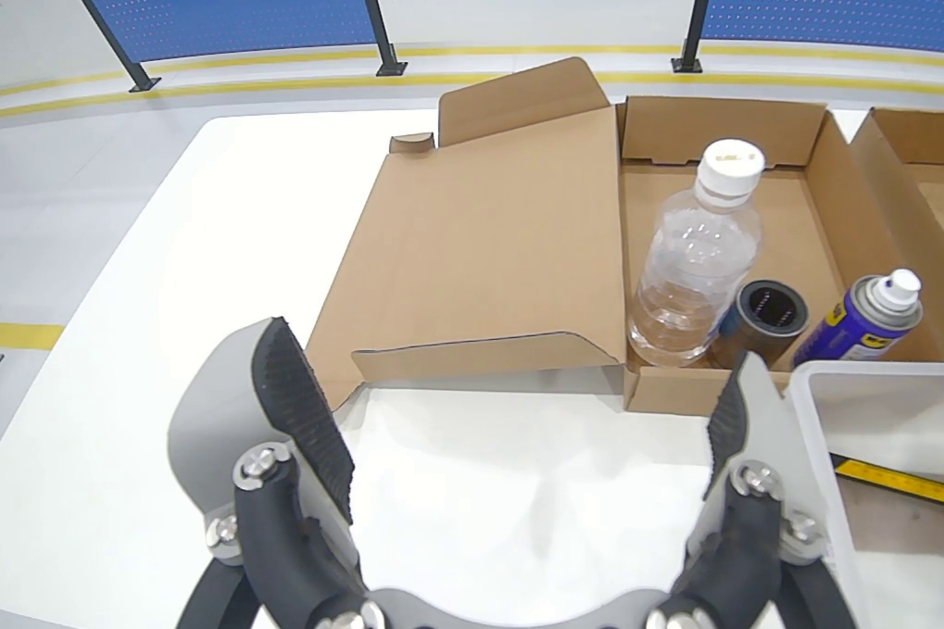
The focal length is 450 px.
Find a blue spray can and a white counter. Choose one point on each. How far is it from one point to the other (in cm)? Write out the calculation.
Blue spray can: pixel (863, 317), depth ≈ 27.8 cm
White counter: pixel (109, 364), depth ≈ 39.3 cm
Gap in the image plane ≈ 60.8 cm
Depth gap = 39.3 - 27.8 = 11.5 cm
Straight-line distance = √(gap in the image plane² + depth gap²) = √(60.8² + 11.5²) = 61.9 cm
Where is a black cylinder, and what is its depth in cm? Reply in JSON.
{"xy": [769, 311], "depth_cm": 32.3}
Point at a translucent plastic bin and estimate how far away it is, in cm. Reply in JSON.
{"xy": [817, 437], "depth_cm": 23.5}
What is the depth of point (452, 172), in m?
0.478
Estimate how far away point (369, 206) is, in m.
0.478
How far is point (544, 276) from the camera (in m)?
0.356
